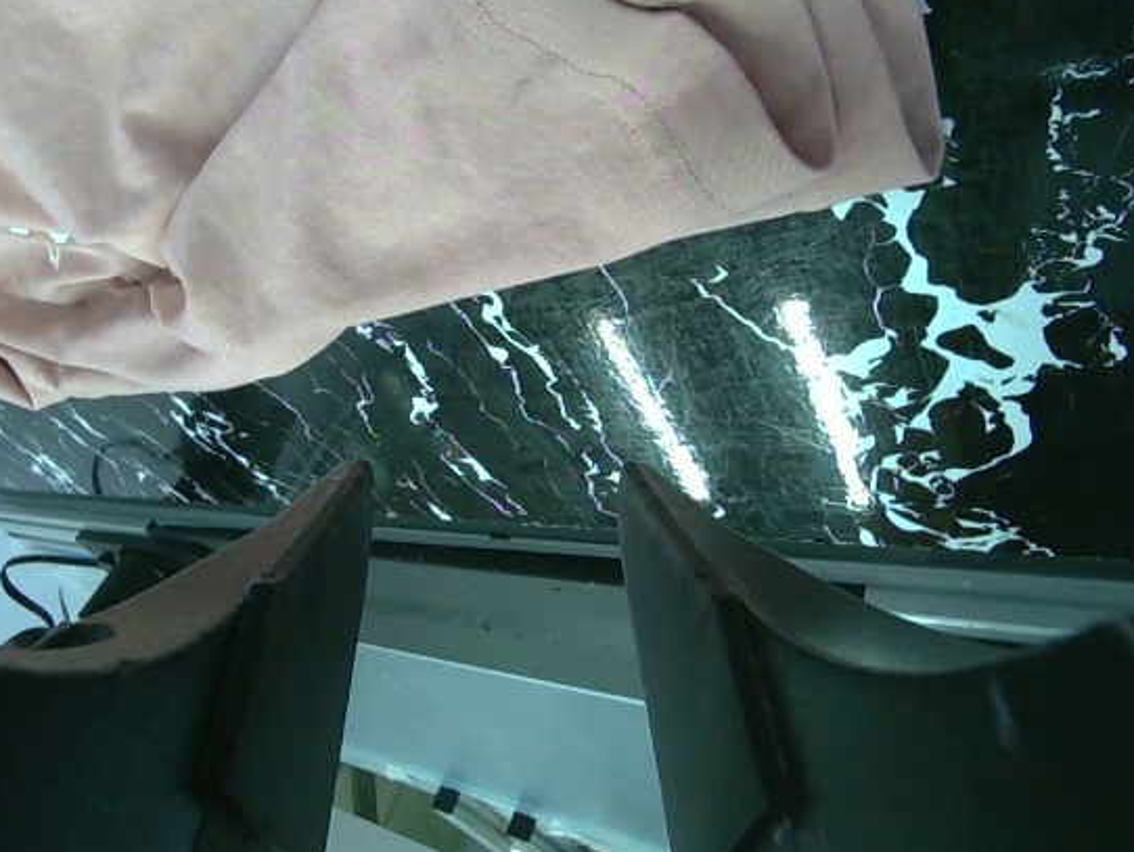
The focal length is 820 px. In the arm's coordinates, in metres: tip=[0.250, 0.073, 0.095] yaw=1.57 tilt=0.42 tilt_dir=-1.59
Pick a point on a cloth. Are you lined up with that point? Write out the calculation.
Cloth: pixel (174, 120)
Where the gripper would land: (615, 243)
Offset right in the image ≈ -0.131 m
Offset up in the image ≈ -0.002 m
Image right, in the arm's axes = (cos(yaw), sin(yaw)) = (cos(1.57), sin(1.57)) = (0.001, 1.000)
Image up, in the arm's axes = (-sin(yaw), cos(yaw)) = (-1.000, 0.001)
Move = offset right × image right + offset up × image up = -0.131 × (0.001, 1.000) + (-0.002) × (-1.000, 0.001) = (0.002, -0.131) m
New position = tip + move = (0.250, 0.073) + (0.002, -0.131) = (0.252, -0.058) m
Distance to move = √(0.002² + (-0.131)²) = 0.131 m
Lined up (within 0.02 m)? 0.131 ≥ 0.02, so no
